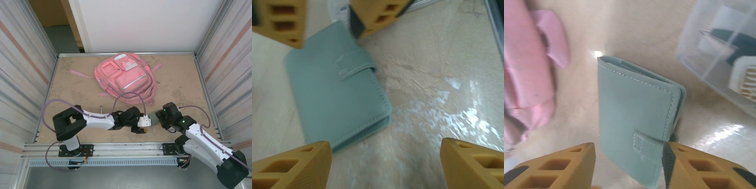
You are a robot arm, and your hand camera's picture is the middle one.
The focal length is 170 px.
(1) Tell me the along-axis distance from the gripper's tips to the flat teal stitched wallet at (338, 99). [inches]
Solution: 1.7
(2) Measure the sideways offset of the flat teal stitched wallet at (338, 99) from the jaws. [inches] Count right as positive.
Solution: -1.4
